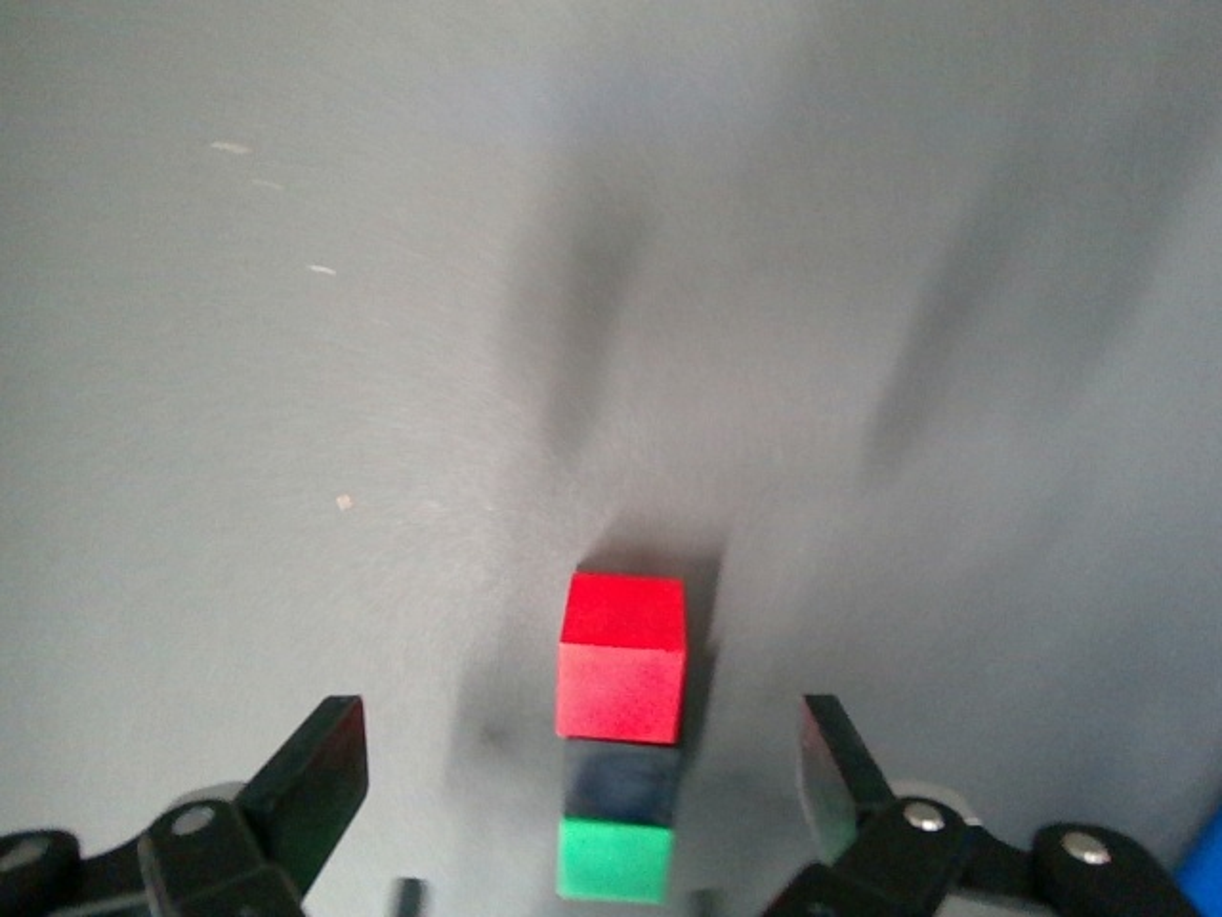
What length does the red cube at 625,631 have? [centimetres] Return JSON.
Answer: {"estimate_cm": 4.6}
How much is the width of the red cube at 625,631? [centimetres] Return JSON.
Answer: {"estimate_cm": 3.2}
